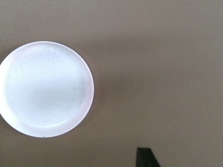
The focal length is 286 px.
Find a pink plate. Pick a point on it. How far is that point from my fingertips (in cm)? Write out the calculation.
Where the fingertips would meet: at (55, 154), depth ≈ 16.4 cm
Pink plate: at (44, 89), depth ≈ 54.4 cm
Ahead = object depth - fingertip depth = 54.4 - 16.4 = 38.0 cm
Right of the fingertips ≈ -4.5 cm
Down from the fingertips ≈ 1.4 cm
Distance = √(ahead² + right² + down²) = √(38.0² + (-4.5)² + 1.4²) = 38.3 cm
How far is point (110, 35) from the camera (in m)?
0.54
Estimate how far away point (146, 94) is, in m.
0.56
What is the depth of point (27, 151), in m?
0.56
